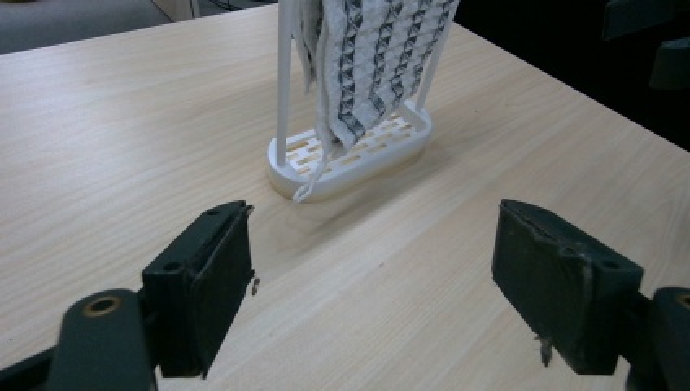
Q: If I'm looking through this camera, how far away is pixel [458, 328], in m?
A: That's 0.239 m.
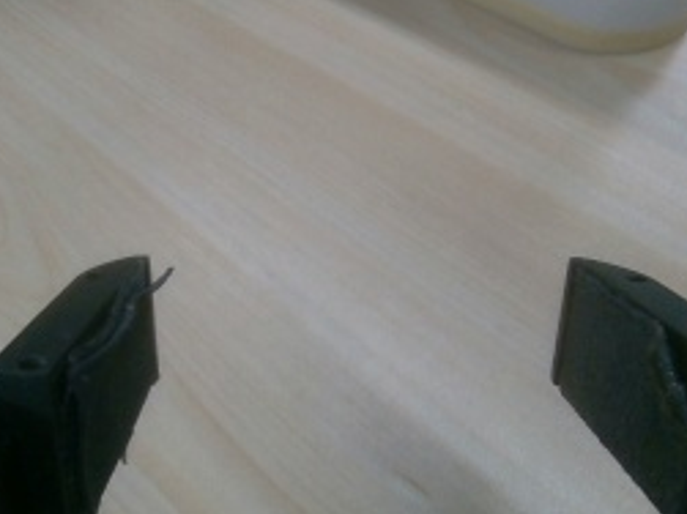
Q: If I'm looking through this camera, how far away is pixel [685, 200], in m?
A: That's 0.183 m.
